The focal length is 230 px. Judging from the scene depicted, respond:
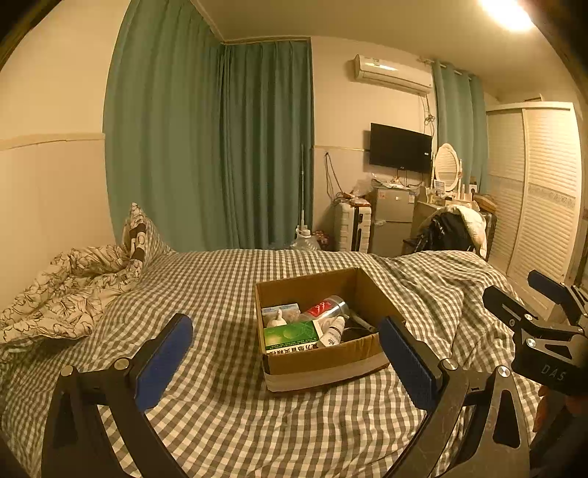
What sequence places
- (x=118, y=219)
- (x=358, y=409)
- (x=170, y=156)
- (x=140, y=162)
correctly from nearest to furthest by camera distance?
(x=358, y=409), (x=118, y=219), (x=140, y=162), (x=170, y=156)

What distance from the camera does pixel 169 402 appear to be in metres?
0.233

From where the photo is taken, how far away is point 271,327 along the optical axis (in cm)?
38.4

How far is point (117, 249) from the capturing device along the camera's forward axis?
0.579m

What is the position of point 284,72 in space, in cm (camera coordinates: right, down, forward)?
(-0.5, -187.1, 182.0)

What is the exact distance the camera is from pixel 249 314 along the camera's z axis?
1.611 feet

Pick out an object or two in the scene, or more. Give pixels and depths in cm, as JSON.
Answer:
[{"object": "box", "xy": [323, 362], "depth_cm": 28.0}, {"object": "bed", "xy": [221, 287], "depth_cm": 58.6}]

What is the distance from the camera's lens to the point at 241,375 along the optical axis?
345mm

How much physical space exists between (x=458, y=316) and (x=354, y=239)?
60.63 inches

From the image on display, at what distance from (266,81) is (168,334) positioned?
100.22 inches

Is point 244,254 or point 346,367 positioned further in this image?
point 244,254

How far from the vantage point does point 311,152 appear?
210.5cm

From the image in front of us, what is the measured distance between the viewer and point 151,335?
1.278 feet

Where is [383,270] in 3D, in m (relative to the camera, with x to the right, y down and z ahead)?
(0.309, 0.058, 0.663)

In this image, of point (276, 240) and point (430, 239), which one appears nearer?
point (430, 239)

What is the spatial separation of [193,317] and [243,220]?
6.662 ft

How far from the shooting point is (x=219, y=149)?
82.81 inches

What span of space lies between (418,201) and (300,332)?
2241mm
